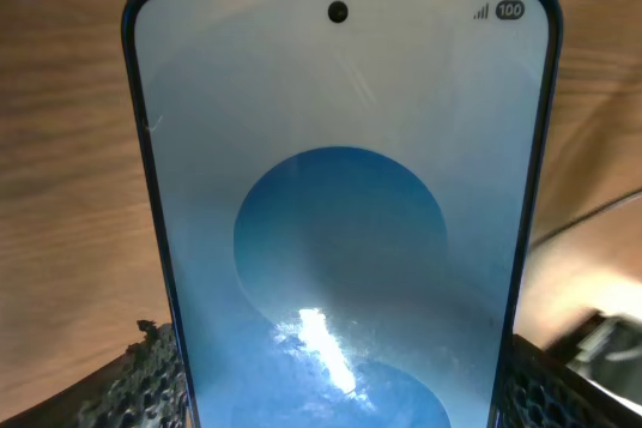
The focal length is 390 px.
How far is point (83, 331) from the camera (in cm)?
13.0
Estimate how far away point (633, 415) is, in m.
0.061
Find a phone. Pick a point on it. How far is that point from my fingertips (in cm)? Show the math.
Where the fingertips would meet: pixel (345, 354), depth ≈ 9.5 cm
Phone: pixel (341, 115), depth ≈ 7.5 cm
Forward = object depth − fingertip depth = 7.5 − 9.5 = -2.0 cm
Right of the fingertips ≈ 0.0 cm
Down from the fingertips ≈ -5.3 cm
Straight-line distance = √(forward² + right² + down²) = √((-2.0)² + 0.0² + (-5.3)²) = 5.7 cm
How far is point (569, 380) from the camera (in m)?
0.070
